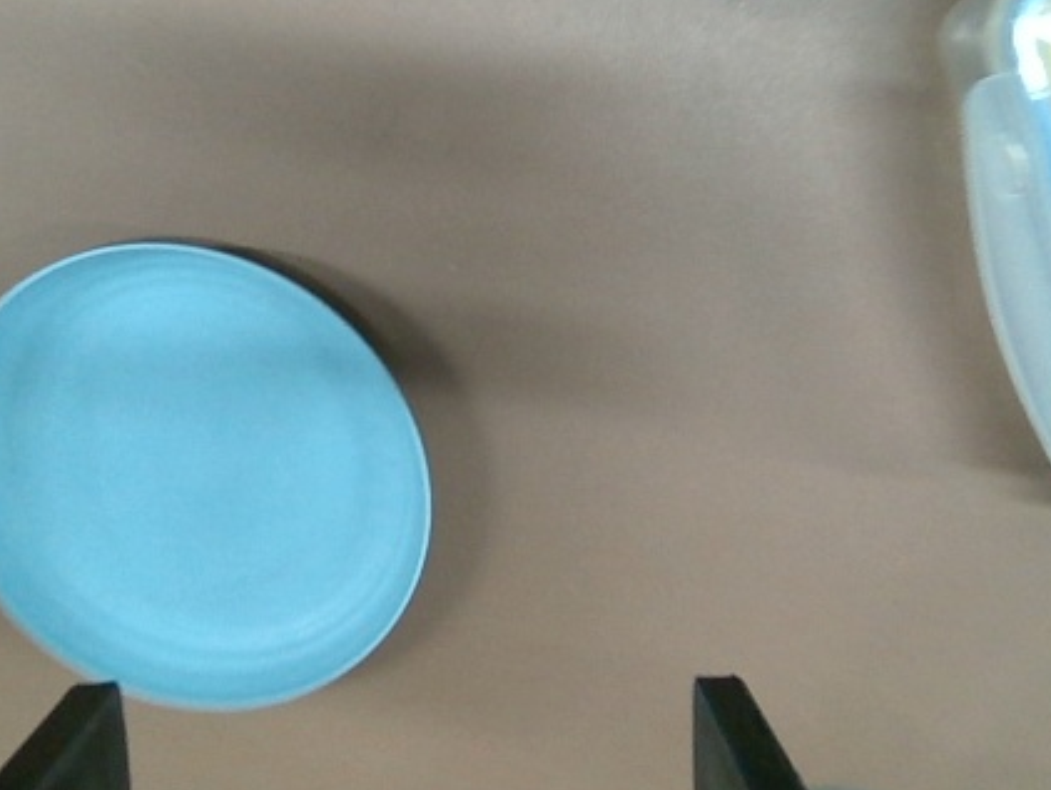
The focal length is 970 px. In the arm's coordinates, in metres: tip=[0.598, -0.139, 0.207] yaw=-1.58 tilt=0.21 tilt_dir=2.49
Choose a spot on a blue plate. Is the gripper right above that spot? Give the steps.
Blue plate: at (185, 472)
Where the gripper would land: (514, 338)
Error right in the picture ~ -0.133 m
Error up in the picture ~ -0.057 m
Picture right, in the arm's axes = (cos(yaw), sin(yaw)) = (cos(-1.58), sin(-1.58)) = (-0.009, -1.000)
Picture up, in the arm's axes = (-sin(yaw), cos(yaw)) = (1.000, -0.009)
Move = error right * picture right + error up * picture up = -0.133 * (-0.009, -1.000) + (-0.057) * (1.000, -0.009) = (-0.056, 0.134) m
Target = tip + move = (0.598, -0.139) + (-0.056, 0.134) = (0.542, -0.005) m
Length of the move = sqrt((-0.056)**2 + 0.134**2) = 0.145 m
Lined up (within 0.02 m)? 0.145 >= 0.02, so no
